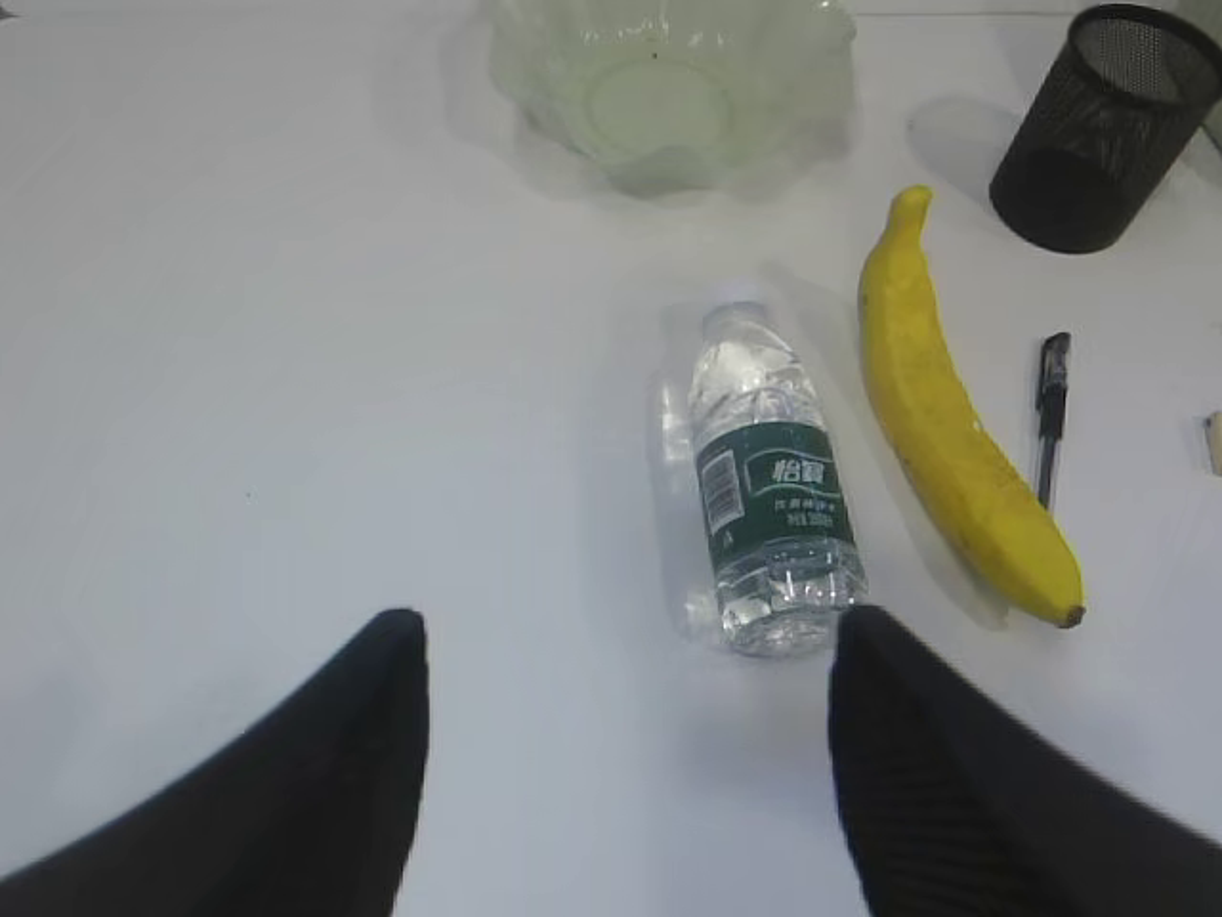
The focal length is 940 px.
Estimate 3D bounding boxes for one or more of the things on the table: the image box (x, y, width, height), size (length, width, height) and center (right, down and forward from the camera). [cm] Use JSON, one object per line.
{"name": "plastic water bottle", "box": [689, 304, 178, 353], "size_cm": [15.5, 5.3, 5.9], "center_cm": [6.2, 0.5, 41.1]}
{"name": "yellow banana", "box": [861, 185, 224, 444], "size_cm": [18.1, 3.5, 8.3], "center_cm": [15.2, -1.3, 41.4]}

